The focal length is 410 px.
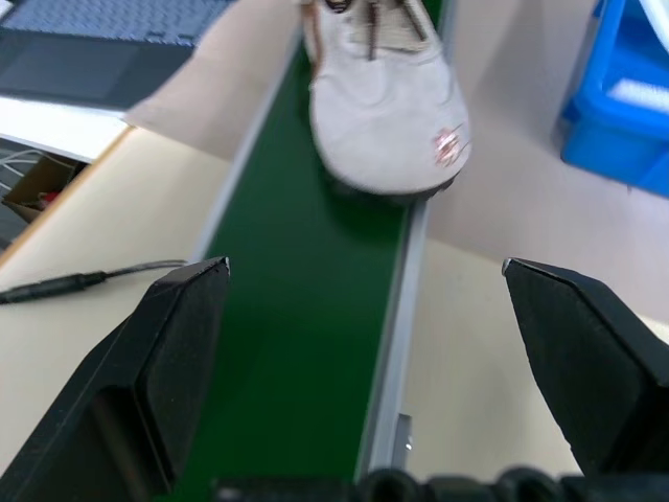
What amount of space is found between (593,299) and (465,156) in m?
0.095

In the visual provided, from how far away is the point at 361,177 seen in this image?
0.155 metres

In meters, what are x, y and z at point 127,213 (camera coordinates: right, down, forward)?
(-0.128, -0.023, 0.253)

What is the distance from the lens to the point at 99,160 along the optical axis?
0.905ft

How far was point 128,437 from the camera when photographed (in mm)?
62

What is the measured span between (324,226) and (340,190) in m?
0.020

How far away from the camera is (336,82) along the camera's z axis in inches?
6.35

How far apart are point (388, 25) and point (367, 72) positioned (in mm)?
23

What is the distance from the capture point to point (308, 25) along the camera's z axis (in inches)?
6.74

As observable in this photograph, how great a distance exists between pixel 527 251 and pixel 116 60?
442 mm

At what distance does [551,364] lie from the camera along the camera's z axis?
82 millimetres

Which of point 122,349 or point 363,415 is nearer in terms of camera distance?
point 122,349

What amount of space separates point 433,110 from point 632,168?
0.173 meters

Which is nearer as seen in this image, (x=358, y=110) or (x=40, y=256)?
(x=358, y=110)

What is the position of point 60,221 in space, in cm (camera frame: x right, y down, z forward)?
(-16.8, -1.9, 25.0)

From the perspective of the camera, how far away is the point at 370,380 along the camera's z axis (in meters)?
0.135

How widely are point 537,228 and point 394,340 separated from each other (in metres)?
0.153

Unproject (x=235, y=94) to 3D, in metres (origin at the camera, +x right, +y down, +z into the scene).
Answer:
(-0.073, -0.117, 0.305)

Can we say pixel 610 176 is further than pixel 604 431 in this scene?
Yes

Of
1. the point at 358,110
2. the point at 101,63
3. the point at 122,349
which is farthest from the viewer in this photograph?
the point at 101,63

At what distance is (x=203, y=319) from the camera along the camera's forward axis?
3.34 inches

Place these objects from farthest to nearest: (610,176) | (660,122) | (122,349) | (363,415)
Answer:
1. (610,176)
2. (660,122)
3. (363,415)
4. (122,349)

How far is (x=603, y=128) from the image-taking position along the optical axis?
23.7cm
